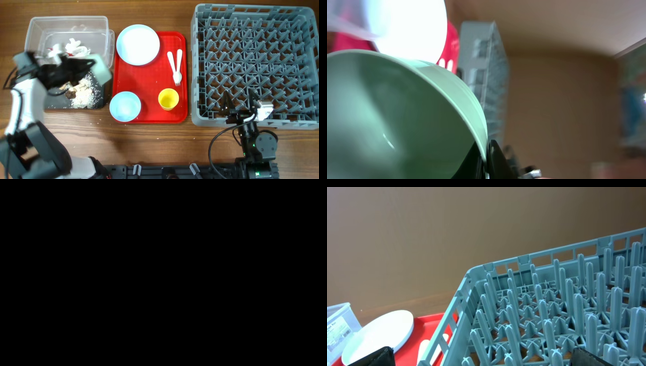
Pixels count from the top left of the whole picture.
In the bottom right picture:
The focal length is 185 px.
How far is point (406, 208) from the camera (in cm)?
55.6
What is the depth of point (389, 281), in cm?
67.3
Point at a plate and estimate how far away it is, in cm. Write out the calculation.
Location: (379, 335)
Edge pixels: (346, 345), (413, 326)
Size in the image = √((413 − 346)² + (345 − 326)²) = 70 px
Actual size ≈ 18.2 cm
Depth = focal length × actual size ÷ size in the image = 185 × 18.2 ÷ 70 = 48.1 cm
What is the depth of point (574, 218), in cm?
52.5
